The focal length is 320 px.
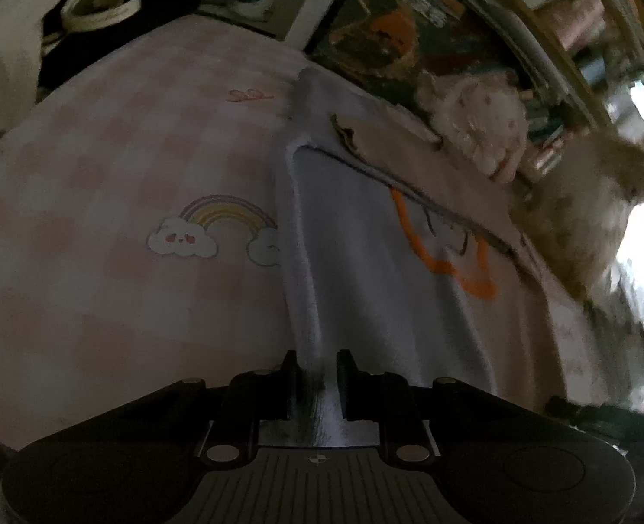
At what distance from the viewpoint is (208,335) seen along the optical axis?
0.495 feet

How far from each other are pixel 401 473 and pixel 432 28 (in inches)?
22.17

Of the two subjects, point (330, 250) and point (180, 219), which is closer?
point (180, 219)

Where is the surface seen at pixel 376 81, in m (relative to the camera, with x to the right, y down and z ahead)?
(0.088, -0.293, 0.463)

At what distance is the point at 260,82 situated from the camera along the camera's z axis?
32.6 cm

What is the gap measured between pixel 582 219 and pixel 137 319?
26.61 inches

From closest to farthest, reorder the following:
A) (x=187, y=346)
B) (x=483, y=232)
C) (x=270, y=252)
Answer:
(x=187, y=346) < (x=270, y=252) < (x=483, y=232)

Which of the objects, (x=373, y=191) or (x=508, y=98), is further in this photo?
(x=508, y=98)

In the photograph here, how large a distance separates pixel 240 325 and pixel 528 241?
0.541m

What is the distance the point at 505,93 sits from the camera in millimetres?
452

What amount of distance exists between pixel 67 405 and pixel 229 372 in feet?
0.267

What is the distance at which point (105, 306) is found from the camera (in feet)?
0.426

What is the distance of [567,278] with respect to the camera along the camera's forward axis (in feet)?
1.662

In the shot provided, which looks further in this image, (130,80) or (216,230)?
(130,80)

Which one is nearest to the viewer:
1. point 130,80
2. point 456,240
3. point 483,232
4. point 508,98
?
point 130,80

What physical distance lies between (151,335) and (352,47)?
49.5cm

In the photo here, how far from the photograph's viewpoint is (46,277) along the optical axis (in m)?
0.118

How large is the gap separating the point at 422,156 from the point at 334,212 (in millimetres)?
200

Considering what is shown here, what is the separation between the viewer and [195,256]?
0.561ft

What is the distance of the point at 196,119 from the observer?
0.236 metres

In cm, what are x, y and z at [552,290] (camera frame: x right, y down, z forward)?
(40.0, 4.4, 45.6)

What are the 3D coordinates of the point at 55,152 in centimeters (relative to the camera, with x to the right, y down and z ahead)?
(-17.8, -7.7, 15.3)

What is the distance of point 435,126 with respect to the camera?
517 mm
